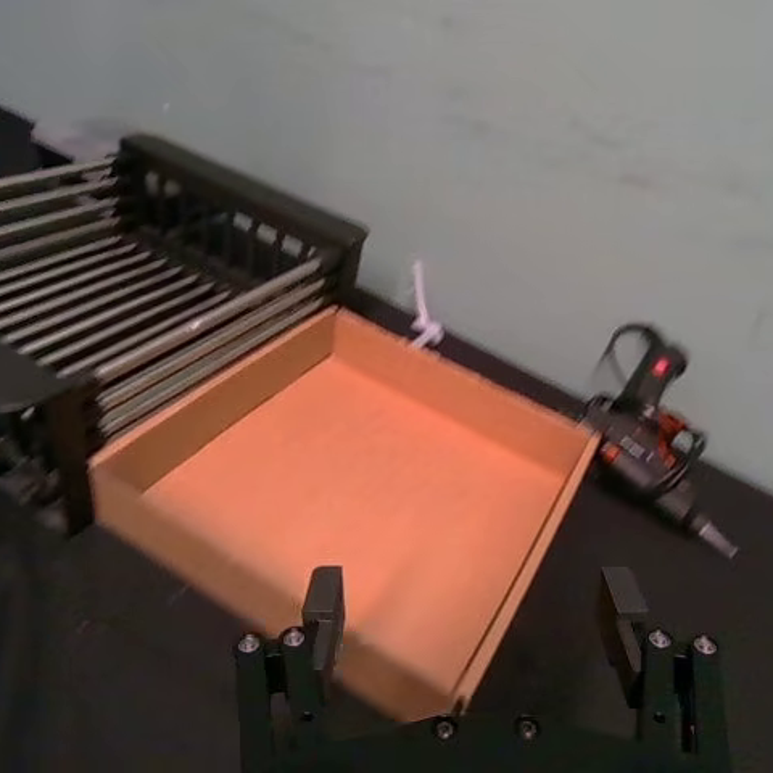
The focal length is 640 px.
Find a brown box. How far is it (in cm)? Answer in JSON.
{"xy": [351, 450], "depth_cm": 38.7}
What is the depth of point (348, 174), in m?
0.521
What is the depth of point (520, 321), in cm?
50.4
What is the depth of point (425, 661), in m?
0.289
